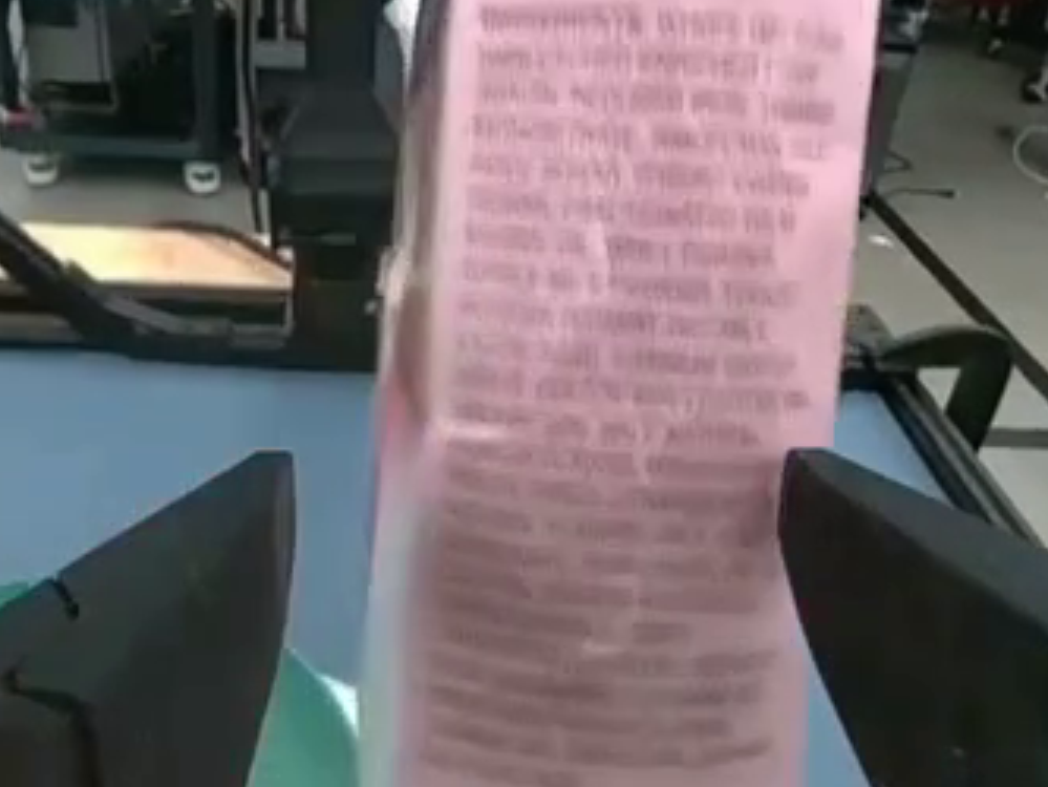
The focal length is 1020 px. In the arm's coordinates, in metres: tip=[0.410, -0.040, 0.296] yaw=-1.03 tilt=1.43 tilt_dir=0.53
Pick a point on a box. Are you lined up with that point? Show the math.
Box: at (621, 310)
Spot straight below the gripper: (514, 597)
Error right in the picture ≈ 0.010 m
Error up in the picture ≈ 0.014 m
Picture right, in the arm's axes = (cos(yaw), sin(yaw)) = (cos(-1.03), sin(-1.03)) = (0.515, -0.857)
Picture up, in the arm's axes = (-sin(yaw), cos(yaw)) = (0.857, 0.515)
Move = error right * picture right + error up * picture up = 0.010 * (0.515, -0.857) + 0.014 * (0.857, 0.515) = (0.017, -0.001) m
Goal = tip + move = (0.410, -0.040) + (0.017, -0.001) = (0.427, -0.041) m
Length of the move = sqrt(0.017^2 + (-0.001)^2) = 0.017 m
Lined up (within 0.02 m)? 0.017 < 0.02, so yes
